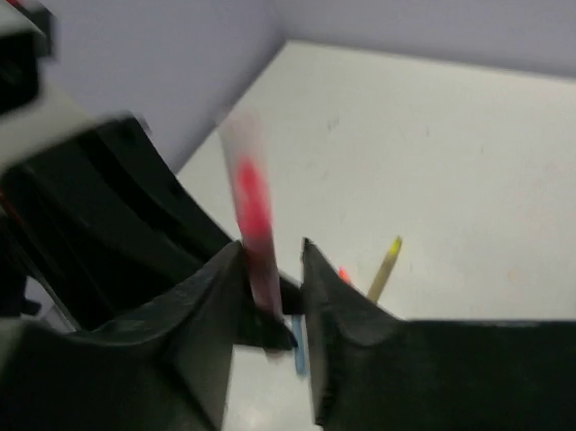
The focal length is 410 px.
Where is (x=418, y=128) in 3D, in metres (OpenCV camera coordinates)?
(0.203, -0.136, 0.625)

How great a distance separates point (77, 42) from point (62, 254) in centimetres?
58.9

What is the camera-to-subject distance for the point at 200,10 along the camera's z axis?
746 millimetres

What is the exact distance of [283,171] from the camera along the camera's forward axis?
697mm

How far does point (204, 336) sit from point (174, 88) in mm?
749

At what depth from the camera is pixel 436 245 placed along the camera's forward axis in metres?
0.517

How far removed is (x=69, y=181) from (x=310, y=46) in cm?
78.8

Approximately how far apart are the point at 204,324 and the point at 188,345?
0.050 ft

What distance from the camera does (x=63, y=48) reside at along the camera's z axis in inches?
24.02

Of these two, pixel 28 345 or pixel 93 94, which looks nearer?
pixel 28 345

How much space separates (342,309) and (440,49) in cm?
67.0

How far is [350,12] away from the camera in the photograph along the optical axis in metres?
0.701

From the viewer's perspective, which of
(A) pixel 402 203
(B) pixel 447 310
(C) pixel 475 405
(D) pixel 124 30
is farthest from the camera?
(D) pixel 124 30

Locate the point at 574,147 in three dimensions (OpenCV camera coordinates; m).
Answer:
(0.362, -0.086, 0.507)

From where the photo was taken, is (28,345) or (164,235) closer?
(28,345)

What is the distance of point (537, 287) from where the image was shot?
44.4 cm

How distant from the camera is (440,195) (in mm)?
550

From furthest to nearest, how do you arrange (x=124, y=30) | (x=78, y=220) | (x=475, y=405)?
1. (x=124, y=30)
2. (x=78, y=220)
3. (x=475, y=405)

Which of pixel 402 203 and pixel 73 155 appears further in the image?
pixel 402 203

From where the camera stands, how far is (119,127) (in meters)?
0.182

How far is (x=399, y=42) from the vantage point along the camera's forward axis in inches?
27.14

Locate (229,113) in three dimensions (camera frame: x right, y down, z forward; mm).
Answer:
(-128, -223, 878)

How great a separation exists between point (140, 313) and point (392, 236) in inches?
19.45
